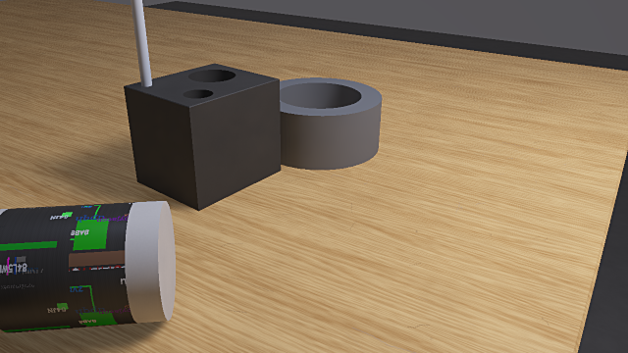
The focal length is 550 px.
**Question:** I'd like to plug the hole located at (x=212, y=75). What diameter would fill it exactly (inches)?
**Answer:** 1.4 inches

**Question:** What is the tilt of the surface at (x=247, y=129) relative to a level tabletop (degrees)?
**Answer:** 90°

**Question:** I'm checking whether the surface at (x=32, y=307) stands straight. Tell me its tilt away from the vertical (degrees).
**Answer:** 2°

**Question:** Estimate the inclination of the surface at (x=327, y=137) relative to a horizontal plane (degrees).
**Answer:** 90°

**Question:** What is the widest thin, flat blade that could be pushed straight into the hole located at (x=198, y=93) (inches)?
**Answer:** 0.8 inches

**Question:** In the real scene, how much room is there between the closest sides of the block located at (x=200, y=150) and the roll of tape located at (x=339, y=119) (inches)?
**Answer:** 0.4 inches

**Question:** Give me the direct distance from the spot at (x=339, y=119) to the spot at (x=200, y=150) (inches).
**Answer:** 4.7 inches

